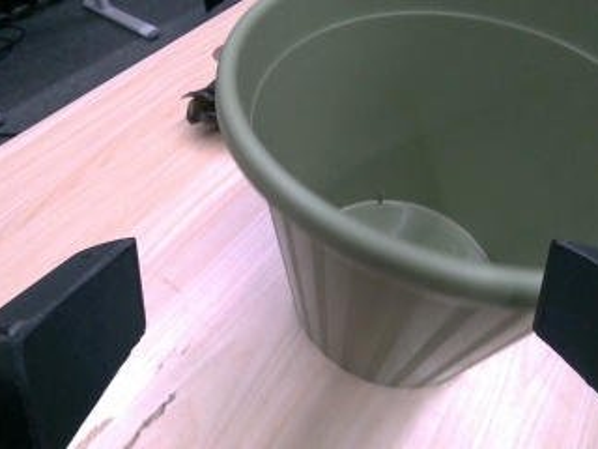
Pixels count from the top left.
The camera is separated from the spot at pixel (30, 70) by 1670 millimetres.
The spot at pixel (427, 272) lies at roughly 117 millimetres from the camera.
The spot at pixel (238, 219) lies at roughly 369 millimetres from the camera.
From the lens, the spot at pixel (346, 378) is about 285 millimetres away.
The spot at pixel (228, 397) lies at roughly 280 millimetres from the camera.
